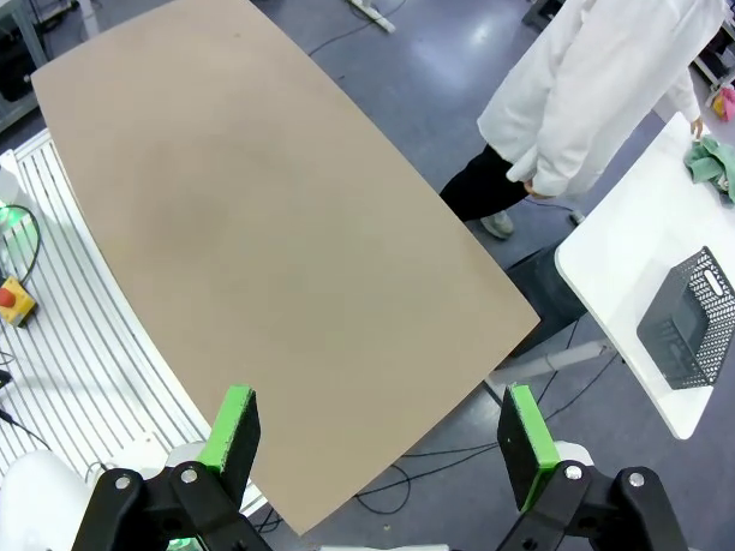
How far into the scene is the basket at [691, 321], counting from the camera? A rough figure will do.
922 mm.
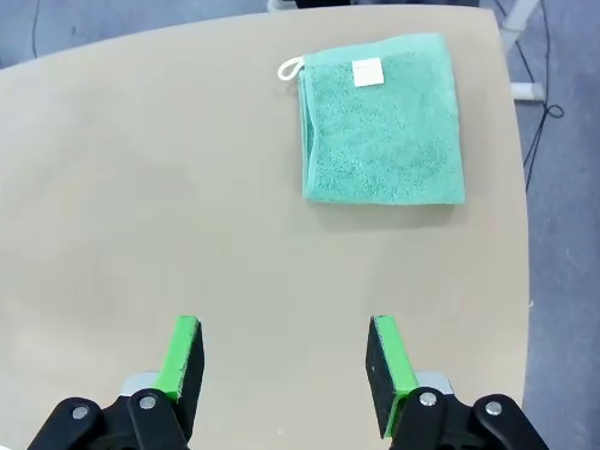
How far into the scene is the towel at [380, 119], counting from the camera? A rough figure will do.
437 mm.
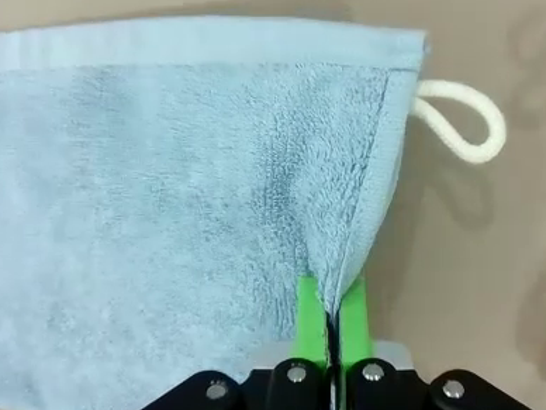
How far into the scene is the grey-blue towel at [121, 200], counting from the camera? A rough figure will do.
180 mm.
